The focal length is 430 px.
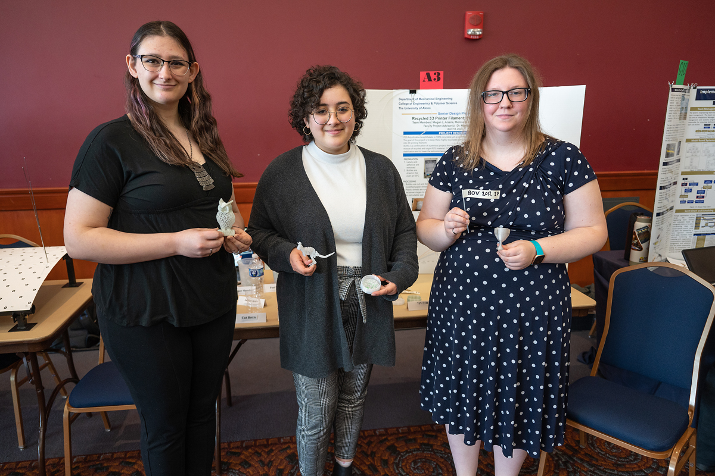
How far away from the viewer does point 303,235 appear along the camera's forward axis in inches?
56.8

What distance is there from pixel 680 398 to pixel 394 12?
3177mm

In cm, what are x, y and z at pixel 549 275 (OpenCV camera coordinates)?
(64, 13, 144)

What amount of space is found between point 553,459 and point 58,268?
3.81 meters

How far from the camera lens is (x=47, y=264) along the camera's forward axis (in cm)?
195

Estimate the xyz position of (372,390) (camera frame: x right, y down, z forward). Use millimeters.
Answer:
(94, 983, 2770)

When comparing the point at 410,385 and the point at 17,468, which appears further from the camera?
the point at 410,385

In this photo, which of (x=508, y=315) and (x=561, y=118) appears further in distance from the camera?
(x=561, y=118)

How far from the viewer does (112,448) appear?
86.0 inches

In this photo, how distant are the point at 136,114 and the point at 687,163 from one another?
3078 millimetres

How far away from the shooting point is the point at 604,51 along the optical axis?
3.75 metres

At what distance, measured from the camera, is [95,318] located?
3.31 meters

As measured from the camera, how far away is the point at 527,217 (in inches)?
55.6

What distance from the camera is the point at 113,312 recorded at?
120cm

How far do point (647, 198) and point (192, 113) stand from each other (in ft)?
14.1

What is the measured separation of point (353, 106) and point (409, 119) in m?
1.04

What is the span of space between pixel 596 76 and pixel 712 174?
1.47 m

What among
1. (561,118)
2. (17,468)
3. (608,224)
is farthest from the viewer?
(608,224)

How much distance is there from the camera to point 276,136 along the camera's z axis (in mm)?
3553

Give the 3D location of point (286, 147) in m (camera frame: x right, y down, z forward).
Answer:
(-0.60, -0.76, 3.59)

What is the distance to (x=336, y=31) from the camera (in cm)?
342

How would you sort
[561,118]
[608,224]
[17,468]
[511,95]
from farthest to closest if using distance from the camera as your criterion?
[608,224] → [561,118] → [17,468] → [511,95]
